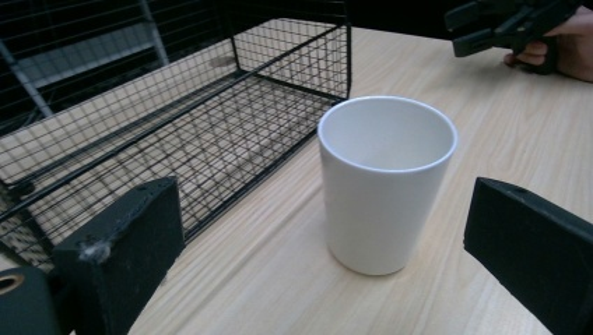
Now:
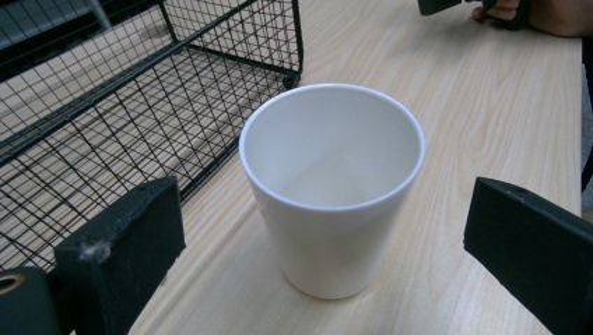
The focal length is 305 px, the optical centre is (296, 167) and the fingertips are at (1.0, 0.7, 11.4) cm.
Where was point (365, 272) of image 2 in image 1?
[402, 256]
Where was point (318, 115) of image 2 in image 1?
[370, 121]
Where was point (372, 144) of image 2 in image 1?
[413, 146]
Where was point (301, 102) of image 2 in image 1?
[359, 109]
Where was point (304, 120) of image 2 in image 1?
[358, 125]
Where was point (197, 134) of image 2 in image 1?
[250, 148]
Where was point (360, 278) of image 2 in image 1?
[397, 260]
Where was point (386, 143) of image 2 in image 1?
[425, 143]
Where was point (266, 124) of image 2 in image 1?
[328, 127]
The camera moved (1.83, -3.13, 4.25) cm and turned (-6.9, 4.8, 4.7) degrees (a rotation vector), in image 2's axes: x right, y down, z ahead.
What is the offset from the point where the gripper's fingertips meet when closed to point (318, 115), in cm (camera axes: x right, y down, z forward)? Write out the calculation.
In image 1: (370, 121)
Lens distortion: small
Without the rotation = (370, 121) rotated by (6.9, -4.8, -4.7) degrees = (339, 79)
Shift in y = 79 - 115 = -36 px
Pixels from centre = 79 - 167 = -88 px
Depth = (focal length × move down - pixels from centre × move ahead) / shift = (305 × (-3.13) - (-88) × 4.25) / (-36) = (-954.65 - (-374)) / (-36) = -580.65 / (-36) = 16.1 cm
Right of the camera = (x - centre x) × depth / focal length = (318 - 296) × 16.1 / 305 = 1.2 cm
Down from the camera = (y - centre y) × depth / focal length = (115 - 167) × 16.1 / 305 = -2.7 cm
From the fingertips = (right, down, depth) - fingertips = (1.2, -2.7, 16.1) - (1.0, 0.7, 11.4) = (0.2, -3.4, 4.7) cm
Between the fingers? no
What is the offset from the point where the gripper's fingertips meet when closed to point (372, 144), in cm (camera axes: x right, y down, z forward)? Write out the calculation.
In image 1: (413, 146)
Lens distortion: small
Without the rotation = (413, 146) rotated by (6.9, -4.8, -4.7) degrees = (383, 101)
Shift in y = 101 - 144 = -43 px
Pixels from centre = 101 - 167 = -66 px
Depth = (focal length × move down - pixels from centre × move ahead) / shift = (305 × (-3.13) - (-66) × 4.25) / (-43) = (-954.65 - (-280.5)) / (-43) = -674.15 / (-43) = 15.7 cm
Right of the camera = (x - centre x) × depth / focal length = (372 - 296) × 15.7 / 305 = 3.9 cm
Down from the camera = (y - centre y) × depth / focal length = (144 - 167) × 15.7 / 305 = -1.2 cm
From the fingertips = (right, down, depth) - fingertips = (3.9, -1.2, 15.7) - (1.0, 0.7, 11.4) = (2.9, -1.9, 4.3) cm
Between the fingers? no
